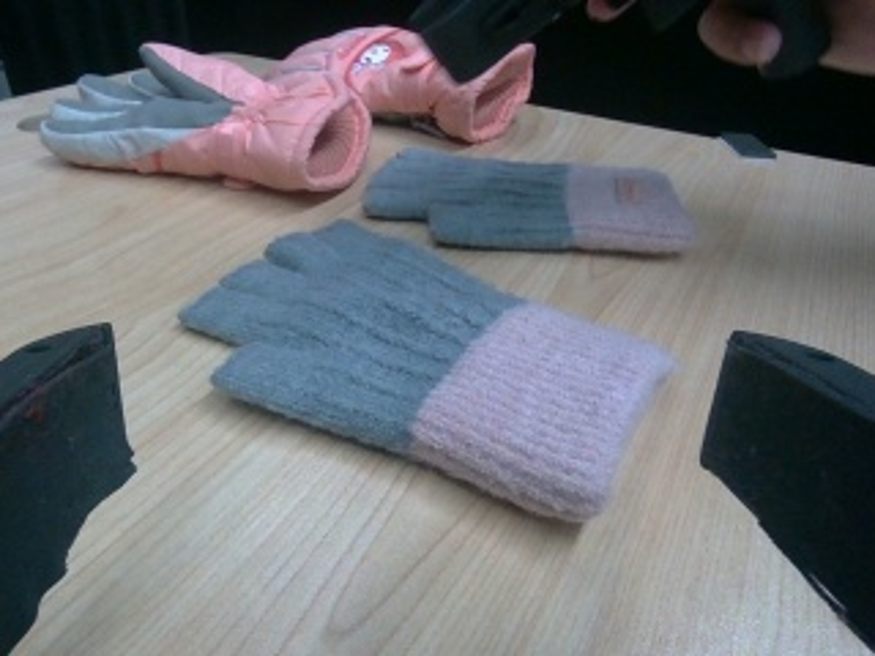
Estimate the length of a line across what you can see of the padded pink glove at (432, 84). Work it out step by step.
Physical size ~ 18.3 cm
Opposite edges: (281, 65), (525, 96)
Apparent size = sqrt((525 - 281)**2 + (96 - 65)**2) = 246 px
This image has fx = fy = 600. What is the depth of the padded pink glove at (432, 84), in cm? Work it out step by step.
Distance from the camera = focal length * physical size / apparent size = 600 * 18.3 / 246 = 44.6 cm
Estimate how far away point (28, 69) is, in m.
1.46
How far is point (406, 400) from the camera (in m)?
0.17
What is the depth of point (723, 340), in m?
0.22
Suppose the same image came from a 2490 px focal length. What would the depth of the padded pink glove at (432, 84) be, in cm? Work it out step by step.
Distance from the camera = focal length * physical size / apparent size = 2490 * 18.3 / 246 = 185.2 cm
